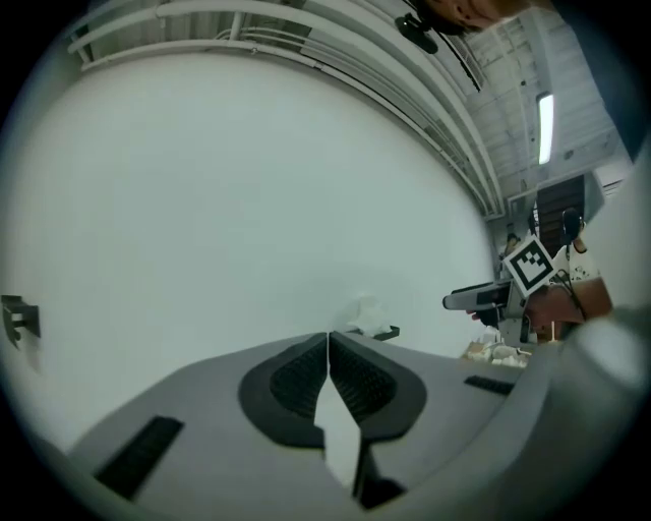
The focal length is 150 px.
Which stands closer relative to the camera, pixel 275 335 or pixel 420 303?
pixel 275 335

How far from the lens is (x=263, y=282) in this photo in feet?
1.065

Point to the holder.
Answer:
[390, 334]

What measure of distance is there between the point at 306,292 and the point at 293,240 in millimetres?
132

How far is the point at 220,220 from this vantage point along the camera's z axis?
0.976ft

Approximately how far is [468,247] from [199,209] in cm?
173.2

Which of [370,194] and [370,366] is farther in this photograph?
[370,194]

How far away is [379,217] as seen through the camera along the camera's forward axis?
53.3 cm

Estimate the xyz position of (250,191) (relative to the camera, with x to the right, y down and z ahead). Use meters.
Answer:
(-0.185, -0.169, 0.338)

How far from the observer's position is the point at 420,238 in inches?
25.52

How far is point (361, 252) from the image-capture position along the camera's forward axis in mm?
464

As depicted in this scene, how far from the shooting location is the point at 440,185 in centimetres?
95.4

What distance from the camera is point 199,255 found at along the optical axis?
10.54 inches

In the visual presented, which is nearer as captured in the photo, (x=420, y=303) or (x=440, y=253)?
(x=420, y=303)

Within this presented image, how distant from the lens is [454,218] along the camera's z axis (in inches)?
38.04

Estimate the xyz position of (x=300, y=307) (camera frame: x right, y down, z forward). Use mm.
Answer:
(-60, 114, 353)

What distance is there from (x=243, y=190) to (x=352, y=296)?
1.312 feet

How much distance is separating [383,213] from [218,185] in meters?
0.537
